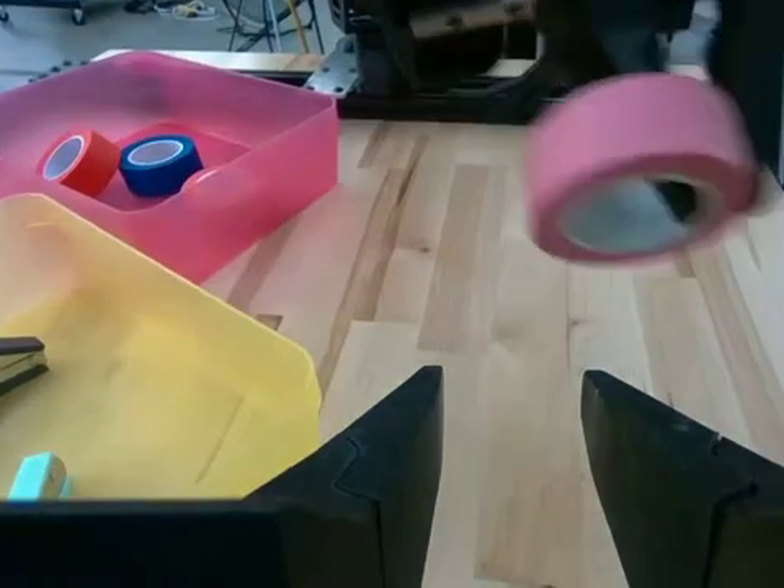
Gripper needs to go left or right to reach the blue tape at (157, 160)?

Left.

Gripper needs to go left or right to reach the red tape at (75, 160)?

Left.

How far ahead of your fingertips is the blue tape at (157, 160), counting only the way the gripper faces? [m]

Approx. 0.335 meters.

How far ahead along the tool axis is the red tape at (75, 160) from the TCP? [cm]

I'd say 30.8 centimeters.

